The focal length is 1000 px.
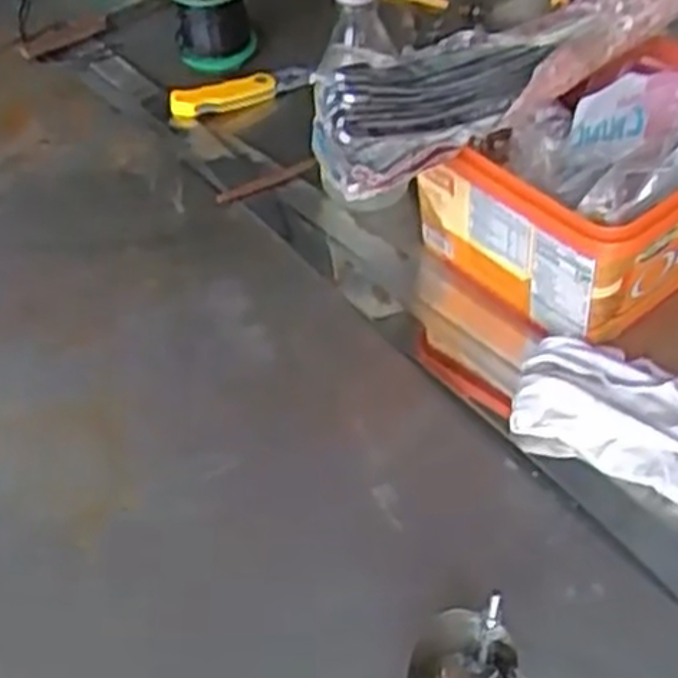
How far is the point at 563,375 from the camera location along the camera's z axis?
601 millimetres

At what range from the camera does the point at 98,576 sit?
23.36 inches

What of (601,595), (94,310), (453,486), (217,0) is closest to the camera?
(601,595)

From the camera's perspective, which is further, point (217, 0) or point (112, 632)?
point (217, 0)

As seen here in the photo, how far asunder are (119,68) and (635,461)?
2.080 ft

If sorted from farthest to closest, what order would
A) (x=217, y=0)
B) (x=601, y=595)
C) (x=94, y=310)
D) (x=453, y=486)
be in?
(x=217, y=0), (x=94, y=310), (x=453, y=486), (x=601, y=595)

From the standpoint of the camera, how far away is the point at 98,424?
2.157 feet

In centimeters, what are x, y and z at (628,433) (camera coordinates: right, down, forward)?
(17.0, 5.5, 58.3)

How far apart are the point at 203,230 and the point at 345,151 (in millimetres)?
210

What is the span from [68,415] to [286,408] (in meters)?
0.145

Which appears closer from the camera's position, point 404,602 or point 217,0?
point 404,602

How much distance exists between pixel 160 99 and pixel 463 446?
0.446 meters

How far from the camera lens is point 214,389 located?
66.5cm

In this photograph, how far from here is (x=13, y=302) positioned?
750mm

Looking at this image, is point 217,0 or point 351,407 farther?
point 217,0

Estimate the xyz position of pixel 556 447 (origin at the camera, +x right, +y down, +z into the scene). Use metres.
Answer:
(0.133, 0.066, 0.608)

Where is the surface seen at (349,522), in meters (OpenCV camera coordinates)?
(0.006, 0.108, 0.589)

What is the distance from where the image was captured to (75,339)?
0.715m

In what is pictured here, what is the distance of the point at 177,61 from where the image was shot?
0.930 metres

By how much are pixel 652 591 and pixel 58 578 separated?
0.345 metres

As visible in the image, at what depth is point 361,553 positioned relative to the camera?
575mm

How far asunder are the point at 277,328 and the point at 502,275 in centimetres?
15.6

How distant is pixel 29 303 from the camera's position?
74.6 centimetres
